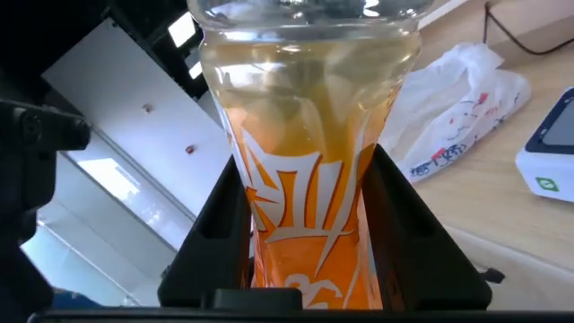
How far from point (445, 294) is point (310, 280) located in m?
0.053

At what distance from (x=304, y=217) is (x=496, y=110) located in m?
0.483

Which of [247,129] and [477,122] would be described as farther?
[477,122]

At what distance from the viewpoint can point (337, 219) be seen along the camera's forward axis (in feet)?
0.327

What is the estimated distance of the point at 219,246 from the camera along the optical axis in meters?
0.077

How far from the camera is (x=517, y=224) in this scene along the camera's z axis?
1.043 feet

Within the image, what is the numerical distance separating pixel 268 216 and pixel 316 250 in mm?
22

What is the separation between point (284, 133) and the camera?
0.268ft

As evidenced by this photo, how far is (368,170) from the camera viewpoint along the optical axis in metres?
0.107

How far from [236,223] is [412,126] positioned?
67.5 centimetres

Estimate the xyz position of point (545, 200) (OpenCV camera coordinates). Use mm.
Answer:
(279, 42, 312)

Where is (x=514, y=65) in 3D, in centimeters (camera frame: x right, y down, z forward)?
(44.9, -18.8, 57.2)

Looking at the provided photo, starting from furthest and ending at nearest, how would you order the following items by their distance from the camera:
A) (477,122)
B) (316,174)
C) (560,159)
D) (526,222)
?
(477,122), (526,222), (560,159), (316,174)

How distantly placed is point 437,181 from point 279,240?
0.456 metres

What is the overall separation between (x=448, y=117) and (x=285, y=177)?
0.477 meters

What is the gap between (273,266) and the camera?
107mm

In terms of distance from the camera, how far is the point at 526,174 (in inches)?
12.06

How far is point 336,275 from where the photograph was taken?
0.360 feet

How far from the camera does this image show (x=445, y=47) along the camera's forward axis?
819 mm

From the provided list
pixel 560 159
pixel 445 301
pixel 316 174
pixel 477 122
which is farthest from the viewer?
pixel 477 122

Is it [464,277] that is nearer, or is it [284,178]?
[464,277]

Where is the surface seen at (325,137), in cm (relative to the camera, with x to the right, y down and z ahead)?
(1.1, -0.7, 8.3)

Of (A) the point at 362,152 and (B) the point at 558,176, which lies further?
(B) the point at 558,176
